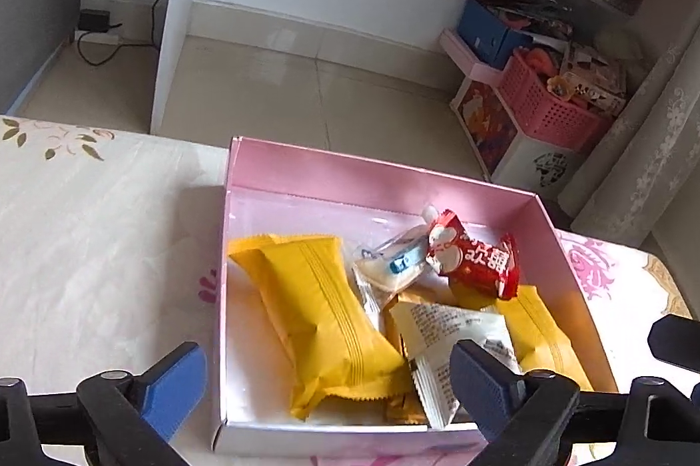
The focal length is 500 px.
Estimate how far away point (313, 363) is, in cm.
24.1
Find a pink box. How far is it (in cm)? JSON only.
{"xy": [280, 188], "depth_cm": 36.0}
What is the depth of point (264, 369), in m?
0.27
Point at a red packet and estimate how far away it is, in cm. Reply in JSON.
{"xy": [472, 263], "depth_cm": 31.2}
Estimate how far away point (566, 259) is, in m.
0.35
